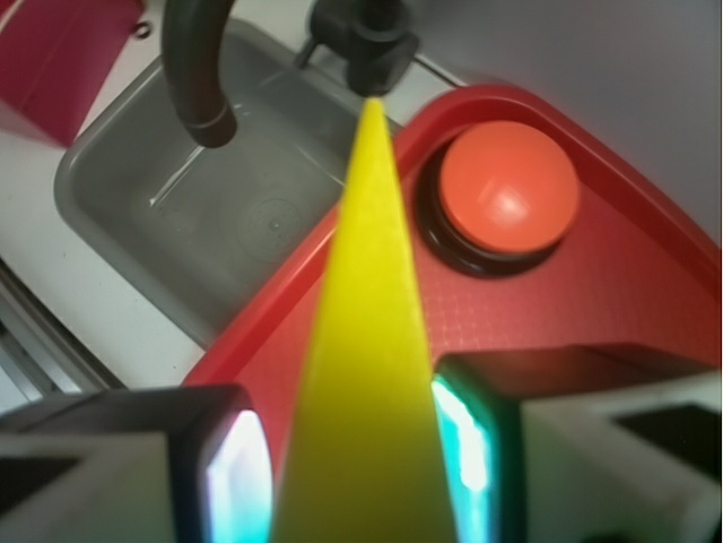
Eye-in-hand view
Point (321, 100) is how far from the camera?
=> 9.9 inches.
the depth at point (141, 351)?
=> 8.7 inches.
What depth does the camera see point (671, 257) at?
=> 8.6 inches.
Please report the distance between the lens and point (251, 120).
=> 9.9 inches.
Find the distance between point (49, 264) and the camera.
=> 9.3 inches.
